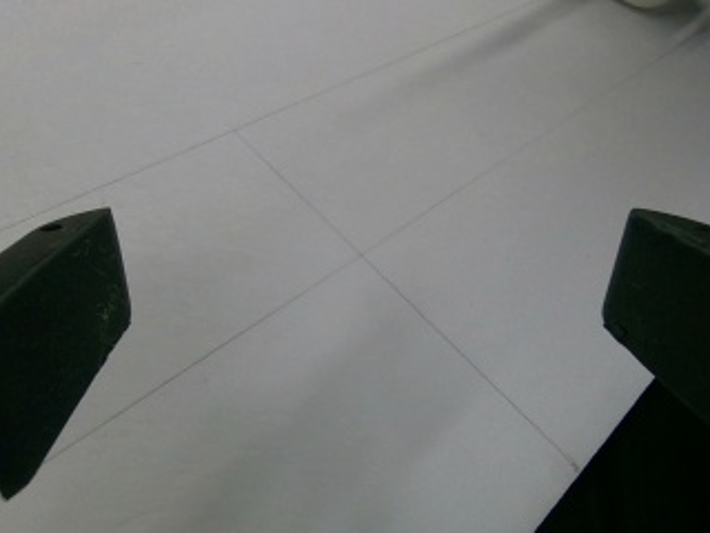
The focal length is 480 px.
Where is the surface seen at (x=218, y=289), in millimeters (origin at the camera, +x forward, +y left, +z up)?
(181, 52, -9)

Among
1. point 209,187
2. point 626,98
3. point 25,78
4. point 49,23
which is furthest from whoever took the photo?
point 626,98

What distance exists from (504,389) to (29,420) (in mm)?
151

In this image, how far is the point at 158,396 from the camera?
0.155 meters

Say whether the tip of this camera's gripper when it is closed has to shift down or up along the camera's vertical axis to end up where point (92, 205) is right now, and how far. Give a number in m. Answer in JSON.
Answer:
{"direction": "up", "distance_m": 0.021}

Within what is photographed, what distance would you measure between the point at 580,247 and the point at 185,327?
171 millimetres

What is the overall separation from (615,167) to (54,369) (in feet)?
0.876

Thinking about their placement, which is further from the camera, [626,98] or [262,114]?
[626,98]

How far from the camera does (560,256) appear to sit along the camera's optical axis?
21.5cm

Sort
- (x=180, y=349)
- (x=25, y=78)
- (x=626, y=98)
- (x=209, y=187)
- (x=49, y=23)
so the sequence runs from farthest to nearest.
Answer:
(x=626, y=98)
(x=49, y=23)
(x=25, y=78)
(x=209, y=187)
(x=180, y=349)

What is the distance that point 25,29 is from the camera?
25.4cm

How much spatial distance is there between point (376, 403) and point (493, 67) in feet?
0.730

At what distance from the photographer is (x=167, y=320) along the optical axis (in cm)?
17.1

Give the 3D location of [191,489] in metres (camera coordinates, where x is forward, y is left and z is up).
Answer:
(0.141, 0.049, -0.066)

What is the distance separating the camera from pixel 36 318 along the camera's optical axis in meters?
0.062

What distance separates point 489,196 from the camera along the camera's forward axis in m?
0.229

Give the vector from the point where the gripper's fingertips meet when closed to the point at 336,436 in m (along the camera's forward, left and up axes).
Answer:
(0.049, 0.006, -0.060)

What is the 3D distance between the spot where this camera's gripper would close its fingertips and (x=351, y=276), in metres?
0.086

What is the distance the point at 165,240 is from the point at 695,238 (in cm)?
17.2

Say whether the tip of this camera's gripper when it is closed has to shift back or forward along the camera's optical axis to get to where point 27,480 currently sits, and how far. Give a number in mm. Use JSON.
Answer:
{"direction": "back", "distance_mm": 46}

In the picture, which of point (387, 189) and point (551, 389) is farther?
point (387, 189)

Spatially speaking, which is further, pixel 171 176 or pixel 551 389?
pixel 171 176

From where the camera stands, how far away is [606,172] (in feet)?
0.824

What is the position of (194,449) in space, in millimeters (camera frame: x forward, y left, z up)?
(147, 50, -57)

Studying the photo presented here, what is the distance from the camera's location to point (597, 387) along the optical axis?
18.1cm

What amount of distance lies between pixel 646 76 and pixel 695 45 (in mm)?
69

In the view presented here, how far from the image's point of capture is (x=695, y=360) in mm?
73
